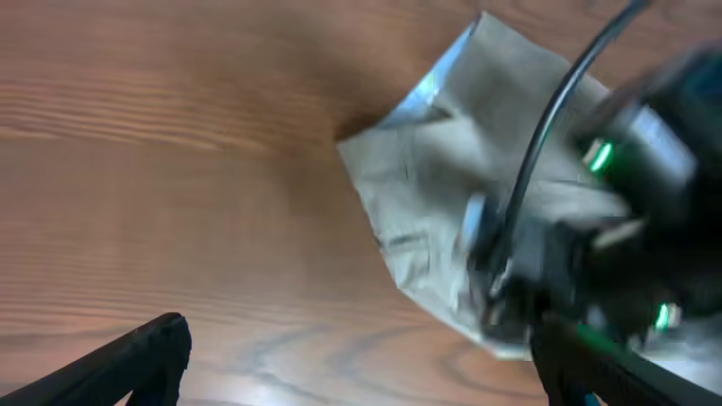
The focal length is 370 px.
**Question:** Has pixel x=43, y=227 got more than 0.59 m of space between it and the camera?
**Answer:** No.

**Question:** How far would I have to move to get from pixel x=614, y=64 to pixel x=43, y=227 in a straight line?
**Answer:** About 0.705 m.

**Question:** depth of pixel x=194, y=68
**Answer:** About 0.406 m.

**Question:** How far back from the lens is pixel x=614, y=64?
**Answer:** About 0.498 m.

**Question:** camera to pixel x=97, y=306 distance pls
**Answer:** About 0.347 m.

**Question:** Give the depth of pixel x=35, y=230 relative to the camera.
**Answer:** About 0.351 m.

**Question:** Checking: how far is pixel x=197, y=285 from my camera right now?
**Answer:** About 0.365 m.

